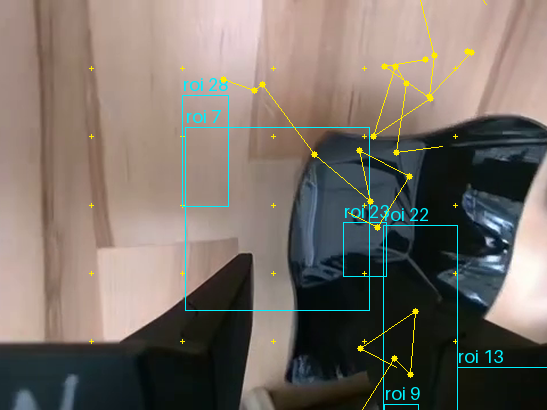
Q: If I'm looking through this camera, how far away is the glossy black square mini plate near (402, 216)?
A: 12 centimetres
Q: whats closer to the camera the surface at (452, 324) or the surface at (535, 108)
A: the surface at (452, 324)
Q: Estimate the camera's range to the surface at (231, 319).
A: 7 centimetres
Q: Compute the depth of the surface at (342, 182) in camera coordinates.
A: 11 centimetres
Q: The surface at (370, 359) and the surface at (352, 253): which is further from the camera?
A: the surface at (352, 253)
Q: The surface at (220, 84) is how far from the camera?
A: 11 centimetres
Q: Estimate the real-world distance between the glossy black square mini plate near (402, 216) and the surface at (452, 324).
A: 6 centimetres
